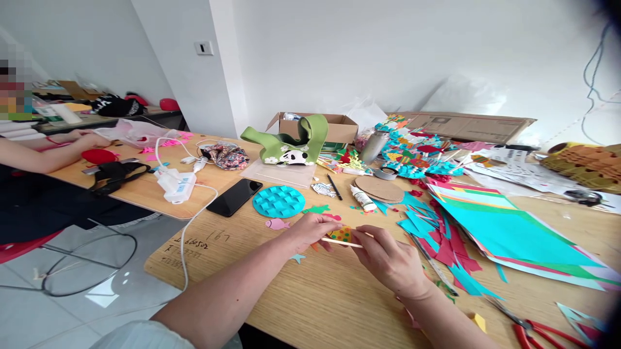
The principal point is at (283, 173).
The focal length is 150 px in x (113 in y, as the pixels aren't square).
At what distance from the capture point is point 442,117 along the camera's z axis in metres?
0.73

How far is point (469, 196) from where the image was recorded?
0.48m

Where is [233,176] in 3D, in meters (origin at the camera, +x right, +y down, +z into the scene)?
(-0.175, 0.012, 0.535)

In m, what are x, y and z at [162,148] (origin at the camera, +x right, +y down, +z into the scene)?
(-0.593, -0.163, 0.745)

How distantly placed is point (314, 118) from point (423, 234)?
1.512 feet

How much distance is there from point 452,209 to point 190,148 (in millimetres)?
1041

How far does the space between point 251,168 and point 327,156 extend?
0.34m

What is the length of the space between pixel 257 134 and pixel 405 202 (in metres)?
0.51

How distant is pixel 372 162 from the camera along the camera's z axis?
652 millimetres

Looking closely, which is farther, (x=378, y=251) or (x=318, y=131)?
(x=318, y=131)

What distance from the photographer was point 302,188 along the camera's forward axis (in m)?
0.48

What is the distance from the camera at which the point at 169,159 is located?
63.7 centimetres

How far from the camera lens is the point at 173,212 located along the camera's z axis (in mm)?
390

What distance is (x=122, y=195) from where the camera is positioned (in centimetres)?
43.4

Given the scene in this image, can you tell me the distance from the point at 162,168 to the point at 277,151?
0.33 metres

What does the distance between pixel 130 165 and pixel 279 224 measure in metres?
0.59

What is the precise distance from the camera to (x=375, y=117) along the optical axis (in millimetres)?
905

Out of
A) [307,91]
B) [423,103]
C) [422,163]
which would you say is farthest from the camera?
[307,91]

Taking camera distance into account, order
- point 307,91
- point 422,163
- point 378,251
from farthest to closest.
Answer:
1. point 307,91
2. point 422,163
3. point 378,251

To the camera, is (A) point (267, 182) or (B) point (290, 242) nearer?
(B) point (290, 242)

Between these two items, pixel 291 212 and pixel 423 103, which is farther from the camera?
pixel 423 103

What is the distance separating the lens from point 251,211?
0.40 metres

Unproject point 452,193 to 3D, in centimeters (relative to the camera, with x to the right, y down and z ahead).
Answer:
(54.3, 8.3, 48.7)
